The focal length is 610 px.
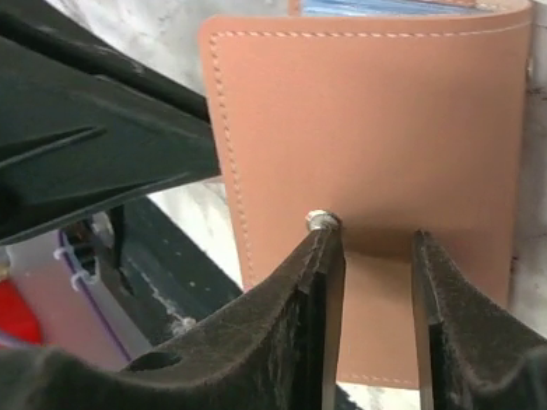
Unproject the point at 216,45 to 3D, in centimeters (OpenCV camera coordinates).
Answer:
(-1.2, -3.6, 13.9)

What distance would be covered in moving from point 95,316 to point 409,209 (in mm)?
452

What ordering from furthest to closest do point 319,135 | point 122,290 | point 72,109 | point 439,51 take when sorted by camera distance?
1. point 122,290
2. point 72,109
3. point 319,135
4. point 439,51

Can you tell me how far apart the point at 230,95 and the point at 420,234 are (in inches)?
2.14

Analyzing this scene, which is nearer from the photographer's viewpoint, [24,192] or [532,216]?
[532,216]

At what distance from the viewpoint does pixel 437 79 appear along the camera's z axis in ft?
0.399

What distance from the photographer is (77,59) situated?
183 millimetres

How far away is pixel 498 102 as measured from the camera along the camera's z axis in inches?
4.79

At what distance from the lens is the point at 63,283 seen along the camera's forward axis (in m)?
0.607

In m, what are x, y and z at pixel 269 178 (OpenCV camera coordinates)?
(0.000, -0.007, 0.151)

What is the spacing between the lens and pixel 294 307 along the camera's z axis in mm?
98

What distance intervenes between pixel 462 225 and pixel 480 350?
2.76 inches

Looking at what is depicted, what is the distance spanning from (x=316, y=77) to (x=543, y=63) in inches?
2.14

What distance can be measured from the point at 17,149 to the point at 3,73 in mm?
25

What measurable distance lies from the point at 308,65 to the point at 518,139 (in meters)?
0.049

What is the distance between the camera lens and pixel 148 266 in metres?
0.410

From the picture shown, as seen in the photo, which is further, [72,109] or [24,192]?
[24,192]

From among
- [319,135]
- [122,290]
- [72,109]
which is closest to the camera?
[319,135]

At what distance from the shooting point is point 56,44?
18.3 cm

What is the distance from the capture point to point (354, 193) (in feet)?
0.476

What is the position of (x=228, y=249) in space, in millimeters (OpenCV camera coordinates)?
(-20, 22, 311)

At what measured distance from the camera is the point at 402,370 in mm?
169

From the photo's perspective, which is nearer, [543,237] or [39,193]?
[543,237]
